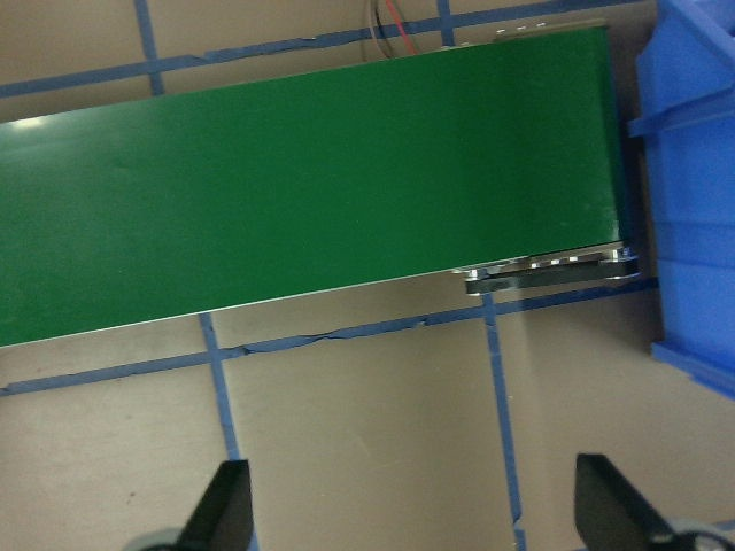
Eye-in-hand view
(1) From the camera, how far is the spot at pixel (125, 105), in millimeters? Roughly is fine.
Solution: I'd estimate 357 millimeters.
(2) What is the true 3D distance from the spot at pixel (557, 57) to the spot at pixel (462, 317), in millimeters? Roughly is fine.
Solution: About 212 millimeters.
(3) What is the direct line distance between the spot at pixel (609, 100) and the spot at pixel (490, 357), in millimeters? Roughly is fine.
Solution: Roughly 222 millimeters.
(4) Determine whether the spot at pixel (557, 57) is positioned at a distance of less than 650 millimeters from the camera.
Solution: yep
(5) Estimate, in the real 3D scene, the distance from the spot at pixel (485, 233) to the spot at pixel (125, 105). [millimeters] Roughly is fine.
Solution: ~260 millimeters
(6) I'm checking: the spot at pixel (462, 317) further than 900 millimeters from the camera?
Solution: nope
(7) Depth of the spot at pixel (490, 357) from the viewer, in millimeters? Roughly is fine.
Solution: Close to 462 millimeters.
